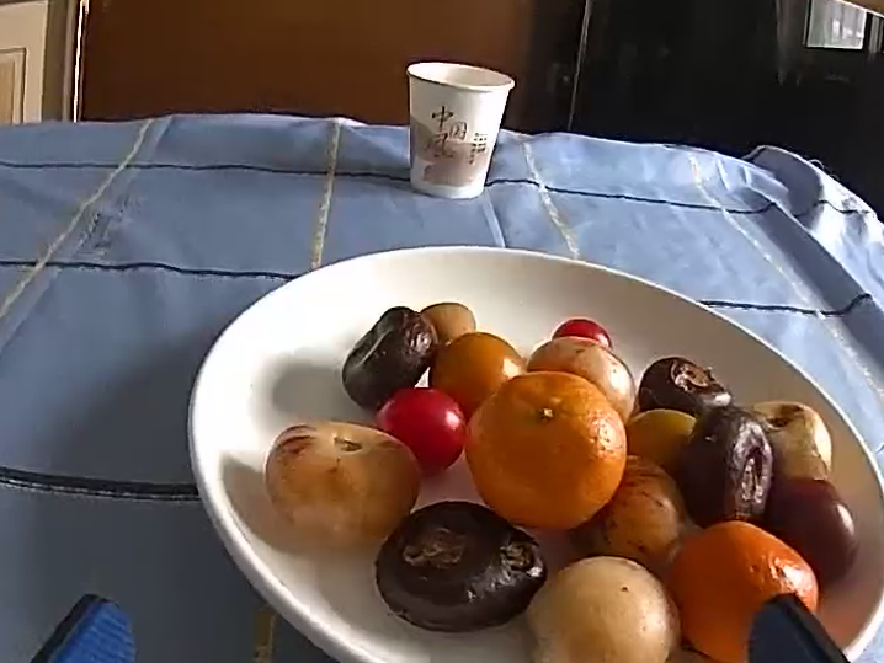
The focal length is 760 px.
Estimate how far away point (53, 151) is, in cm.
52.0
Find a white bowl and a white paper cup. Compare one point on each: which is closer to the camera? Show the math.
White bowl: pixel (267, 374), depth ~ 28.2 cm
White paper cup: pixel (452, 102), depth ~ 47.2 cm
Comparison: 28.2 < 47.2
Answer: white bowl
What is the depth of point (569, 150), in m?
0.611
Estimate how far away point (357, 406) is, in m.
0.297
